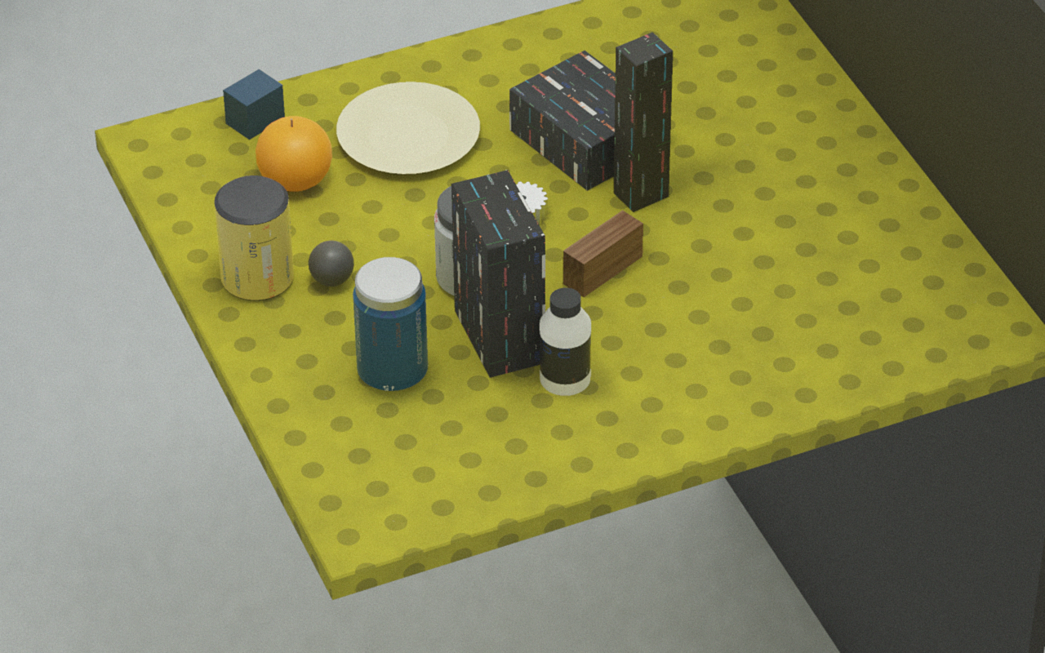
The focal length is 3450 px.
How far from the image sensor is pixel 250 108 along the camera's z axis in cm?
363.9

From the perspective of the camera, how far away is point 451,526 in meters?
3.248

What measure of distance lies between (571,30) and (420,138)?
0.249m

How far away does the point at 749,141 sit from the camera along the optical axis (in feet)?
12.000

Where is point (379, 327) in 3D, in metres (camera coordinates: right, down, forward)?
(-0.138, 0.001, 3.318)

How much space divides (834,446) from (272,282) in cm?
89.5

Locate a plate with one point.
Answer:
[407, 127]

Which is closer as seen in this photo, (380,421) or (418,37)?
(380,421)

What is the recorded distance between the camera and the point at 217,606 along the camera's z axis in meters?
4.320

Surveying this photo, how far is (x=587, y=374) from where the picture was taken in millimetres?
3373

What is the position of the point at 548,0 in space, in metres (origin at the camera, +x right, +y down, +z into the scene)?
(0.039, -0.494, 5.223)

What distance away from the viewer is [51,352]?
466.2 centimetres

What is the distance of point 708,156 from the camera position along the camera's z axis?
364.0 cm

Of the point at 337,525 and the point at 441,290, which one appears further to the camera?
the point at 441,290

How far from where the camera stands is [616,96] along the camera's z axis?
350.4 cm

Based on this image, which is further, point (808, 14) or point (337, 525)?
point (808, 14)

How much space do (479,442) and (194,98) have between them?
1.838 metres

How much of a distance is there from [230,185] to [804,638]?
46.33 inches
